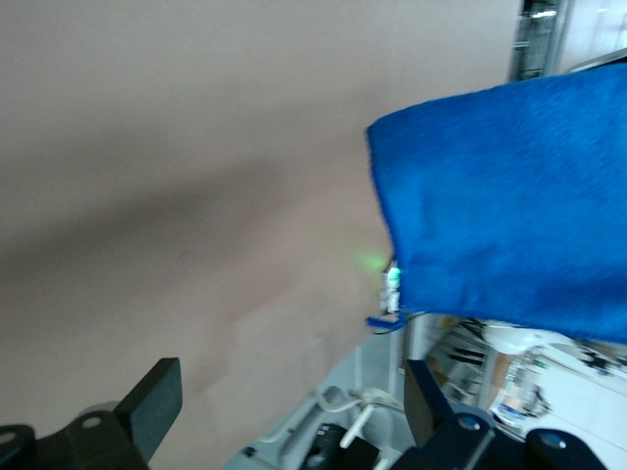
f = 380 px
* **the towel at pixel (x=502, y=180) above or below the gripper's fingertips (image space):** Above.
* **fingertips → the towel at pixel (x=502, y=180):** 18.4 cm.
